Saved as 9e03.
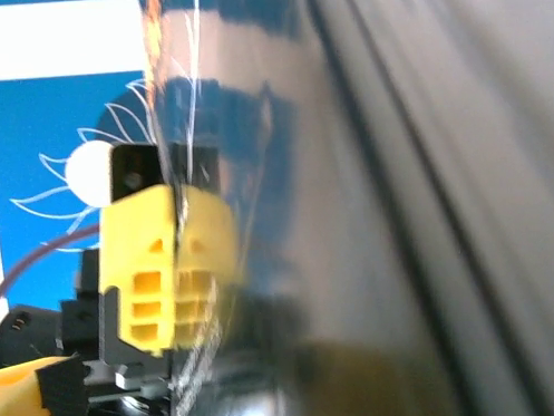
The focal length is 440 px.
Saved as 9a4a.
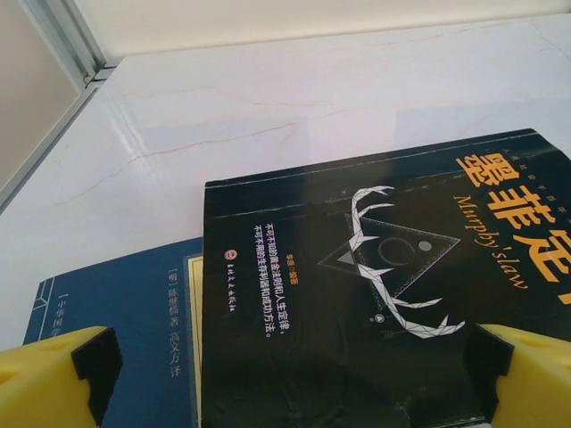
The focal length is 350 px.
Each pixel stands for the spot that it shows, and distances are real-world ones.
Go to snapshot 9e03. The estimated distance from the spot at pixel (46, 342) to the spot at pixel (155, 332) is 12.1 centimetres.
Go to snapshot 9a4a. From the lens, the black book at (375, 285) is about 15.4 centimetres away.
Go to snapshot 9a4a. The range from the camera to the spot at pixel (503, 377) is 7.9 centimetres.
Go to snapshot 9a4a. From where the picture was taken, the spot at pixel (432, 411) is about 11.9 centimetres away.
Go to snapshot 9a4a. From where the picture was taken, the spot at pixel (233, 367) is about 13.5 centimetres away.
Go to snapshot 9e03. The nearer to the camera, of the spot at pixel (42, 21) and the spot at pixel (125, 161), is the spot at pixel (125, 161).
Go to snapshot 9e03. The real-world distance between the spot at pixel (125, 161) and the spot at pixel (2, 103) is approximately 56.0 centimetres.
